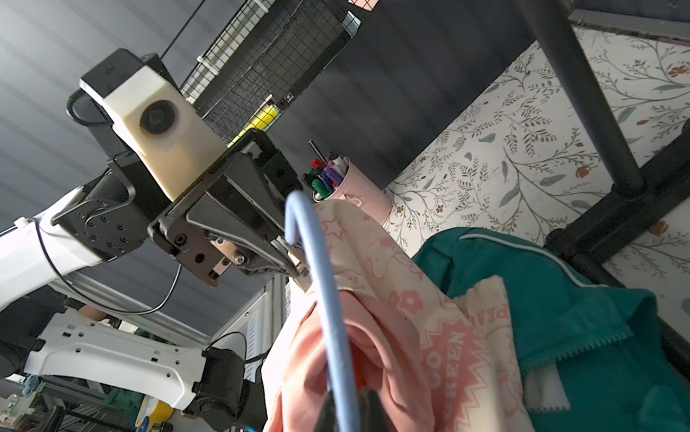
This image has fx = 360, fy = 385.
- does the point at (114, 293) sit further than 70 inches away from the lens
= nope
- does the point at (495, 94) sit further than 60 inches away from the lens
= nope
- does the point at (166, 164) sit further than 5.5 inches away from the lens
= yep
